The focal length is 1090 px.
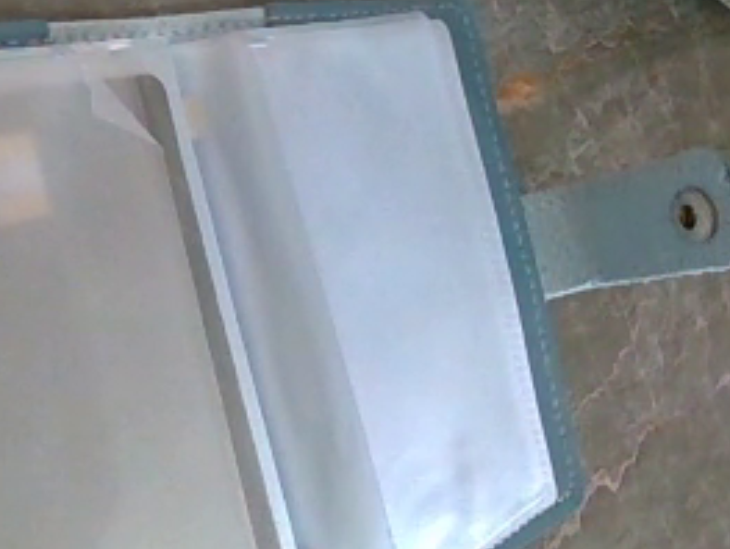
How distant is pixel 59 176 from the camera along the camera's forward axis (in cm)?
13.3

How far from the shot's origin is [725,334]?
293 mm

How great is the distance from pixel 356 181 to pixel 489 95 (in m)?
0.051

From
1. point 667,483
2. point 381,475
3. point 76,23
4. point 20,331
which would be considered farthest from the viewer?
point 667,483

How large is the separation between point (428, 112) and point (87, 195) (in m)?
0.081

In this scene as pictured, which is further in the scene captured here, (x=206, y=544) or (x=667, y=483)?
(x=667, y=483)

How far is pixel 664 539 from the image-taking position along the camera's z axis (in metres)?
0.256

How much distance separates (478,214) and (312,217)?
0.047 metres

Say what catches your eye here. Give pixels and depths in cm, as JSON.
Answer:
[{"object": "card holder", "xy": [92, 406], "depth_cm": 13.2}]

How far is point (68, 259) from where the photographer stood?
13.2 cm

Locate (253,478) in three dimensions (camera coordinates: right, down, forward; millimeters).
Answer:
(-16, 29, 153)

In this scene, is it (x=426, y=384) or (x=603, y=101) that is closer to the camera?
(x=426, y=384)

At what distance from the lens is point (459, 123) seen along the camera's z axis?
206 millimetres

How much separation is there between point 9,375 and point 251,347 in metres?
0.041

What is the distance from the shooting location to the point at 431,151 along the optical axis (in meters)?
0.198

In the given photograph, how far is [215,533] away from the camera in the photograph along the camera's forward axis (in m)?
0.144

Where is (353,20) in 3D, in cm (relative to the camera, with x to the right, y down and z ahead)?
(-0.2, -4.3, 18.8)

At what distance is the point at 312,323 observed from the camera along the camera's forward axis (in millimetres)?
167
